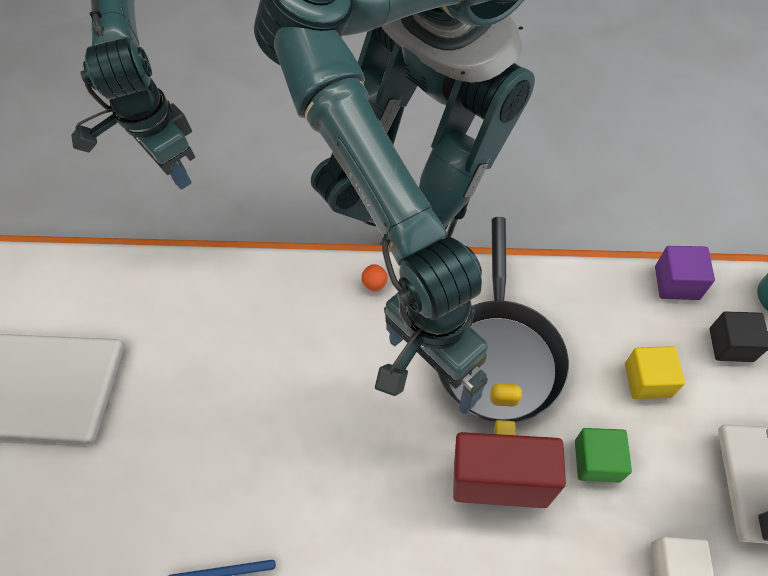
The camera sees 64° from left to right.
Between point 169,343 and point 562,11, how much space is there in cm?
214.8

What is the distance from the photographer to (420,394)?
883 millimetres

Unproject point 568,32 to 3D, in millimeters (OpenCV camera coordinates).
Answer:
(709, -981, 2363)

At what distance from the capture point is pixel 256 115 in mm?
2277

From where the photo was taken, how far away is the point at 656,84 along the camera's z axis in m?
2.195

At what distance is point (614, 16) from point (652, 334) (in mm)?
1929

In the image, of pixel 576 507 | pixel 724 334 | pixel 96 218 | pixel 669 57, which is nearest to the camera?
pixel 576 507

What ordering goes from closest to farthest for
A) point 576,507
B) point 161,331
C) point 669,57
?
point 576,507 → point 161,331 → point 669,57

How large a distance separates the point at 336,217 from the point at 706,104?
1.340 m

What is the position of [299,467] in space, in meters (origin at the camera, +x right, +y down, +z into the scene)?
(-0.116, 0.247, 0.845)

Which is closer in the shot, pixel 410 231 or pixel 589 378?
pixel 410 231

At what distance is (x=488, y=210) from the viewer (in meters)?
1.984

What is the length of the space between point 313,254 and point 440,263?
50.5cm

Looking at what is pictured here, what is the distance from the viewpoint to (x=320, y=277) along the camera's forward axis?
0.993 meters

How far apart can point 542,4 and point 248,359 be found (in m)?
2.135

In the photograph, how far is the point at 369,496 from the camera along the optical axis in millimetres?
819

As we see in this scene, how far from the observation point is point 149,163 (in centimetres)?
220.2

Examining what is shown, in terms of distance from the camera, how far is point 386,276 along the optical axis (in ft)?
3.128

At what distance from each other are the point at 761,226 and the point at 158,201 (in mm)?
1941

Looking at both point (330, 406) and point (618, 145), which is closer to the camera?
point (330, 406)

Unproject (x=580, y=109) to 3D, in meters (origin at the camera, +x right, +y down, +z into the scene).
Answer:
(0.691, -0.628, 2.165)

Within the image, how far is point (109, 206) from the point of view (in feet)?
6.950

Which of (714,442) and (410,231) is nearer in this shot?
(410,231)
